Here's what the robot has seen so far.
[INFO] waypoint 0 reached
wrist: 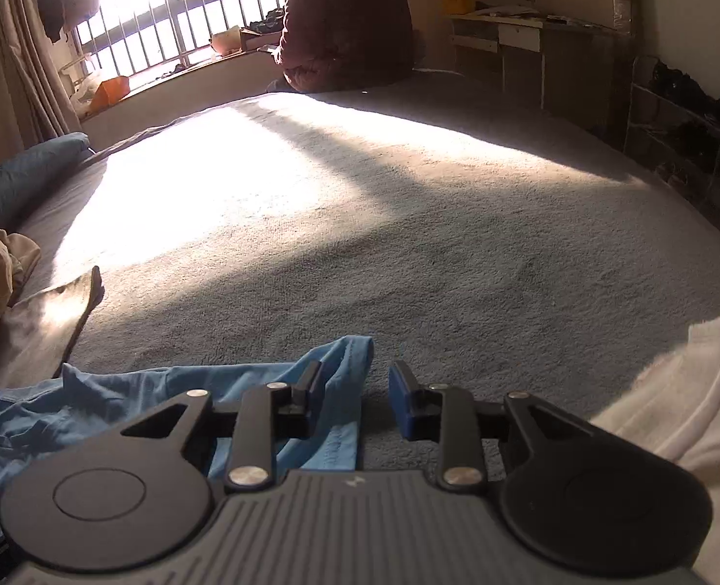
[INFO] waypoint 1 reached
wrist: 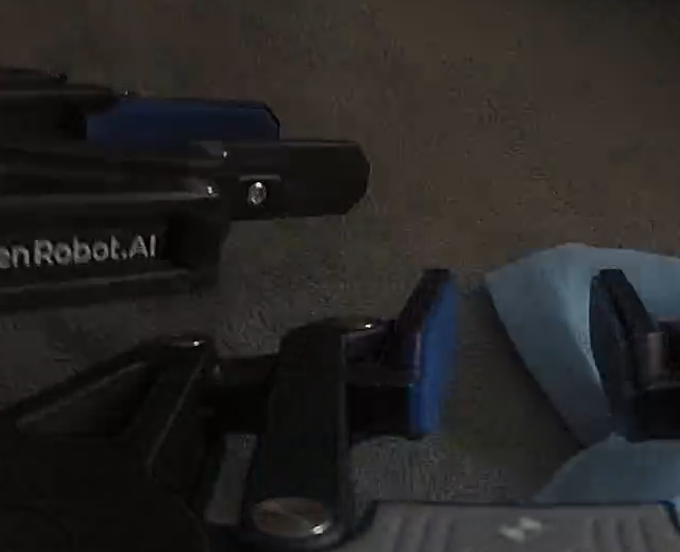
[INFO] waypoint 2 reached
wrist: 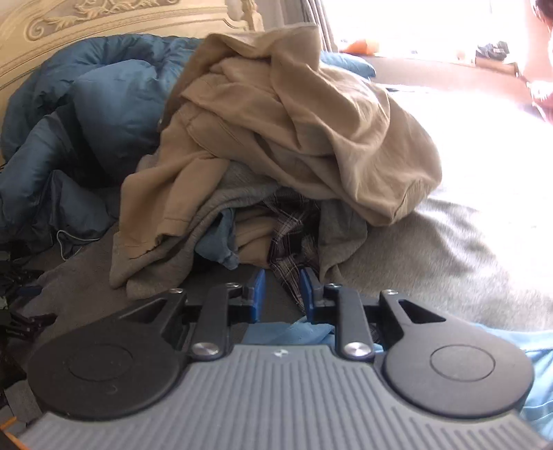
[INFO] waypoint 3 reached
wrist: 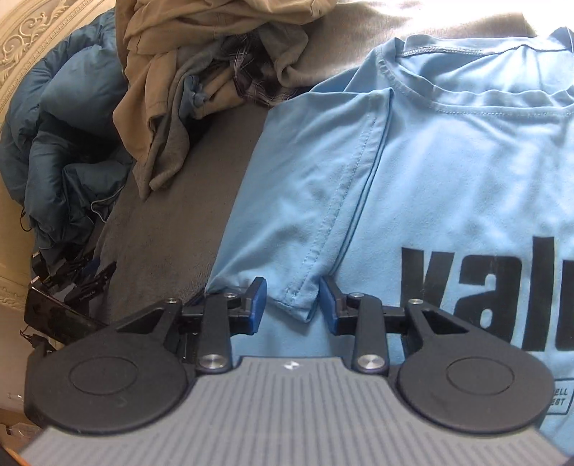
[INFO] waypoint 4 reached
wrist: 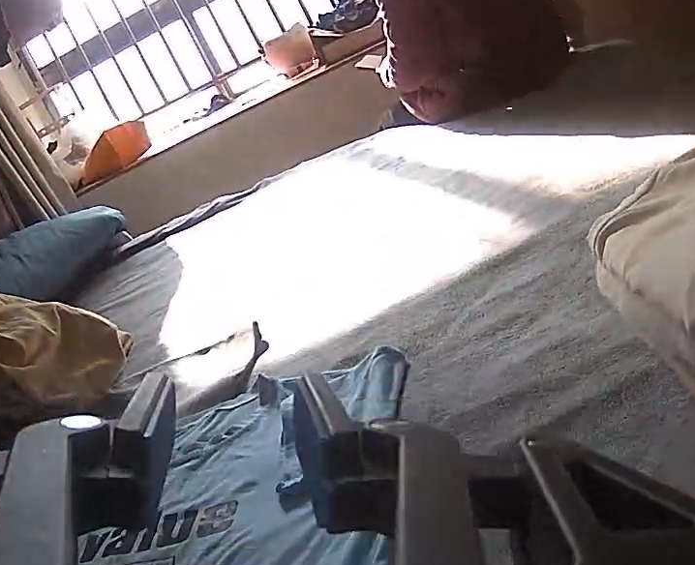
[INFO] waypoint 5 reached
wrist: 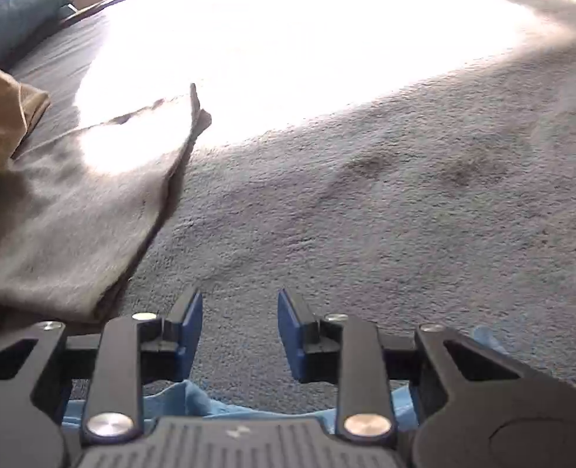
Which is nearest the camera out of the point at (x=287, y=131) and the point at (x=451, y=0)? the point at (x=287, y=131)
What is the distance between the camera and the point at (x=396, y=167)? 28.1 centimetres
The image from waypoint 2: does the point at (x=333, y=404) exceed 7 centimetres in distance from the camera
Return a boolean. false
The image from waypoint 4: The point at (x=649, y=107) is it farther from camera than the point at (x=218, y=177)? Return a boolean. false
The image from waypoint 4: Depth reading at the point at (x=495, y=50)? 152.2 centimetres
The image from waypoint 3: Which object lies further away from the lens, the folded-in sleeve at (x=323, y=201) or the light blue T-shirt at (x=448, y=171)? the folded-in sleeve
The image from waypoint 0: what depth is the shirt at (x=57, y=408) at 26.3 centimetres
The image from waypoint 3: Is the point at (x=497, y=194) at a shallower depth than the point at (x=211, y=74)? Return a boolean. true
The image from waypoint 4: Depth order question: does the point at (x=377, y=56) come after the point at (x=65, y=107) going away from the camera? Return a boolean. false
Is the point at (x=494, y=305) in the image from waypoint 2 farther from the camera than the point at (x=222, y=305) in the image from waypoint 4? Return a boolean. false
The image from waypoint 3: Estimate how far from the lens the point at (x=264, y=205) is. 21.8 centimetres
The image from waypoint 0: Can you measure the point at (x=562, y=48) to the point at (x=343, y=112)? 105.5 centimetres
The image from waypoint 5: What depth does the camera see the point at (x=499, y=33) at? 36.4 centimetres
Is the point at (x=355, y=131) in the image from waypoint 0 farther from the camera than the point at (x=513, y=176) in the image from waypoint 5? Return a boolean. true
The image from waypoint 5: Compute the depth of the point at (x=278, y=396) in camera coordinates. 19.3 centimetres
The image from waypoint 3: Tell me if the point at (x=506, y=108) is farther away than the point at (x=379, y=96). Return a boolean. false
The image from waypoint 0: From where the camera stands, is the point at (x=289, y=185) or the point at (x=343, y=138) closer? the point at (x=289, y=185)
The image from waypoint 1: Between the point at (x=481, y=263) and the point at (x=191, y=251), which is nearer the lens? the point at (x=191, y=251)
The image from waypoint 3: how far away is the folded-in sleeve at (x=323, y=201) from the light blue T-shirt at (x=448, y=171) 8.9 centimetres
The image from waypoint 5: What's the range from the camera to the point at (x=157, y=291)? 25.8 centimetres
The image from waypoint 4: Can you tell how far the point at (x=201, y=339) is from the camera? 105.7 centimetres
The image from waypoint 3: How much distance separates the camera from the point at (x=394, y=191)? 16.5 centimetres
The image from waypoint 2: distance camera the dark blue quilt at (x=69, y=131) 40.9 centimetres
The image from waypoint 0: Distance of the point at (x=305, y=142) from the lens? 60.7 centimetres
